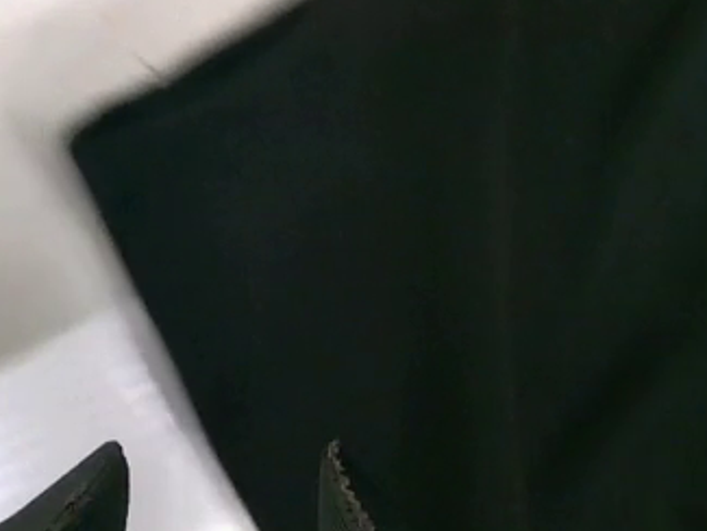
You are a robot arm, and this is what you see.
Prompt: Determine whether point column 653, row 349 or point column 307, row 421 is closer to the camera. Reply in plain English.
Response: It's point column 307, row 421.

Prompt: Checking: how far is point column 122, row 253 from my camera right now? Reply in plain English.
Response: Approximately 16.9 centimeters.

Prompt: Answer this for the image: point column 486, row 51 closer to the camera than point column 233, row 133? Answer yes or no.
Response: No

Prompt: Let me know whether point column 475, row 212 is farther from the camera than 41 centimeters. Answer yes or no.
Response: No

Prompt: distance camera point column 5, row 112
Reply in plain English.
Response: Point column 5, row 112 sits about 15.0 centimeters away.

